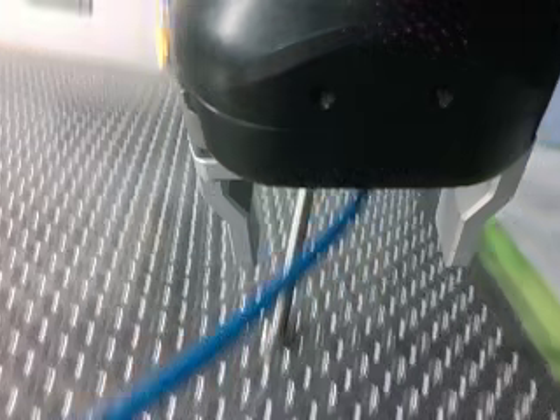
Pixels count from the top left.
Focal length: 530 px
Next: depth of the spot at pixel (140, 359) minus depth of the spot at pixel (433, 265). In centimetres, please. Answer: My estimate is -12.1 centimeters.
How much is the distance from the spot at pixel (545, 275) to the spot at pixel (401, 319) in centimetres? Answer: They're about 14.8 centimeters apart.
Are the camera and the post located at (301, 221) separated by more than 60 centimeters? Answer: nope
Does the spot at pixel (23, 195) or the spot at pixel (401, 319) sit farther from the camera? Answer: The spot at pixel (23, 195) is the farther one.
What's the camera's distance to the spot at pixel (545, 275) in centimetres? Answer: I'd say 37.9 centimeters.
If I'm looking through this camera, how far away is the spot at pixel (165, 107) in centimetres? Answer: Its depth is about 55.1 centimeters.
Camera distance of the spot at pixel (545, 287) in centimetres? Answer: That's 36.2 centimeters.
